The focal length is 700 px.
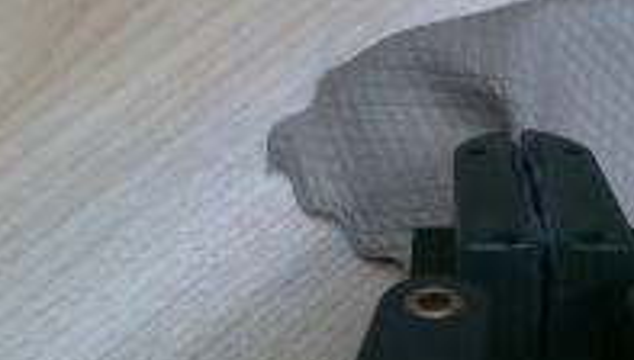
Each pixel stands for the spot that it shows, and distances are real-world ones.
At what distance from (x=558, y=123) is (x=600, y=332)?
4.7 cm

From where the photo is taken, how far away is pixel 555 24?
0.12 m

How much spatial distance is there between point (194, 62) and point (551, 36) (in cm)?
6.9

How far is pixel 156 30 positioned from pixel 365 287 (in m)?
0.07

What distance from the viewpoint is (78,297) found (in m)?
0.13

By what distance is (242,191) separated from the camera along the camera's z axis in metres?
0.13

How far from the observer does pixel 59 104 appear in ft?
0.47

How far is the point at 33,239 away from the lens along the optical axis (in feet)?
0.44

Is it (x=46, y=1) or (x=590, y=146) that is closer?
(x=590, y=146)

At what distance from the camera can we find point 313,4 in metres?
0.14

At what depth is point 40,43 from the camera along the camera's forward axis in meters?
0.15

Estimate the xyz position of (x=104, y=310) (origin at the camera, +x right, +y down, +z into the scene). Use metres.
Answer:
(-0.035, 0.022, 0.128)

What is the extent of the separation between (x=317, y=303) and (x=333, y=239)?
13mm

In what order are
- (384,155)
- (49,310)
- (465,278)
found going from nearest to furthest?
(465,278)
(384,155)
(49,310)

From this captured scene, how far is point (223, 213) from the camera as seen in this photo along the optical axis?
13.1cm

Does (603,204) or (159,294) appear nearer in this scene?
(603,204)

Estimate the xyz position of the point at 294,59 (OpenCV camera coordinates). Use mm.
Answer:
(-4, -24, 140)

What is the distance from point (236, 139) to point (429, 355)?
79 mm

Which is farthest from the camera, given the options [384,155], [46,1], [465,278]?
[46,1]

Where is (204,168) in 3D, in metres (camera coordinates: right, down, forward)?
(-0.020, -0.002, 0.135)

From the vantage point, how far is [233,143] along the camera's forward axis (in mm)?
136

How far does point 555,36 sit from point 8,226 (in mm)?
102
